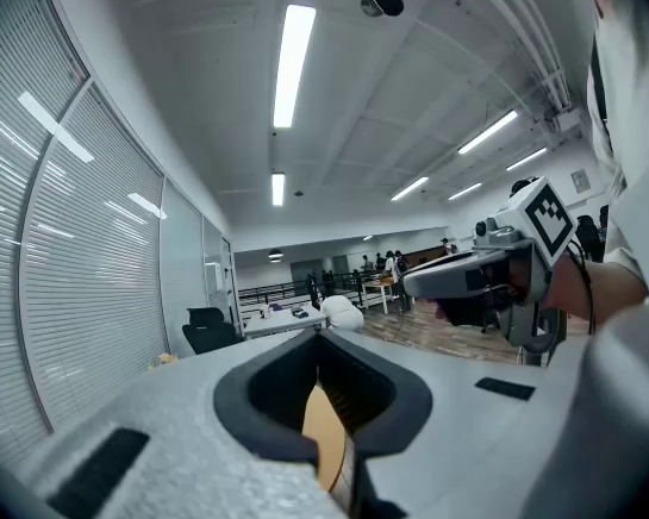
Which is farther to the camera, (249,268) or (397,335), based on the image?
(249,268)

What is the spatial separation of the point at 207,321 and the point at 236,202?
3.758m

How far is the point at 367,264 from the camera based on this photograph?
512.4cm

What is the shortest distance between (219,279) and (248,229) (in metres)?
1.886

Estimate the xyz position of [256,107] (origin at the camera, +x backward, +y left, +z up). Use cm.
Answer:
(-187.5, 92.3, 208.5)

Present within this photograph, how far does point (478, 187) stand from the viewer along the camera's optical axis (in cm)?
463.2

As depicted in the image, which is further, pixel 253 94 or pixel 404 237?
pixel 404 237

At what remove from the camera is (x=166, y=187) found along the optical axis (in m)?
1.268

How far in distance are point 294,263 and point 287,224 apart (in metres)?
1.170

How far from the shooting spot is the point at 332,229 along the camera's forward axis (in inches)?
194.78

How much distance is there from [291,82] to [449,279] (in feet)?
5.973

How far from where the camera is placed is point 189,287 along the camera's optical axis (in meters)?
1.724

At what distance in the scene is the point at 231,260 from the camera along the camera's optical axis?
4.140m

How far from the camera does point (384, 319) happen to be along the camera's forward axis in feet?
12.462

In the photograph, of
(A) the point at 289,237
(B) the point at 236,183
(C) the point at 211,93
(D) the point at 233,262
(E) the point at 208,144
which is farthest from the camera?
(A) the point at 289,237

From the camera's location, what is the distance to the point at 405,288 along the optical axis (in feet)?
0.589

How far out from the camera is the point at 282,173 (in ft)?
8.212

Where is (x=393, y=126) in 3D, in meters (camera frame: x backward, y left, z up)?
(-2.764, -1.342, 2.472)

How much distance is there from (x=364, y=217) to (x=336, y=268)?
5.685ft

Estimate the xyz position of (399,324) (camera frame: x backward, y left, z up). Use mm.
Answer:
(-3320, -1456, -1276)

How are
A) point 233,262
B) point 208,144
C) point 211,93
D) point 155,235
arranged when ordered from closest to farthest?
1. point 155,235
2. point 211,93
3. point 208,144
4. point 233,262

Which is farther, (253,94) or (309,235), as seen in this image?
(309,235)

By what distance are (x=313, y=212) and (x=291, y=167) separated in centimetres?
149.7
